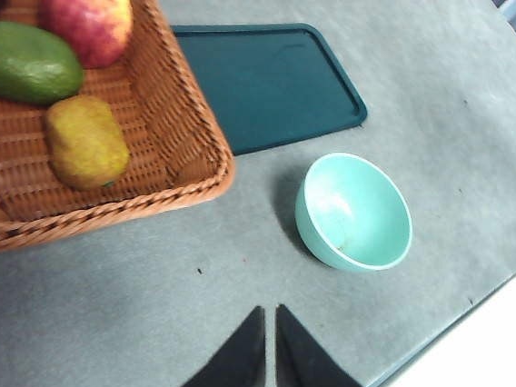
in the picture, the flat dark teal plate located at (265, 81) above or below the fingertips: Above.
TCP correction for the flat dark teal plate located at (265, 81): 8 millimetres left, 53 millimetres up.
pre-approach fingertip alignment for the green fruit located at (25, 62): 175 millimetres left, 72 millimetres up.
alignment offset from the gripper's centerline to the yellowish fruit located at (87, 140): 131 millimetres left, 20 millimetres up.
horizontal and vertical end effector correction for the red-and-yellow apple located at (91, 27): 140 millimetres left, 97 millimetres up.
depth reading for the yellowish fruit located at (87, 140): 292 millimetres.
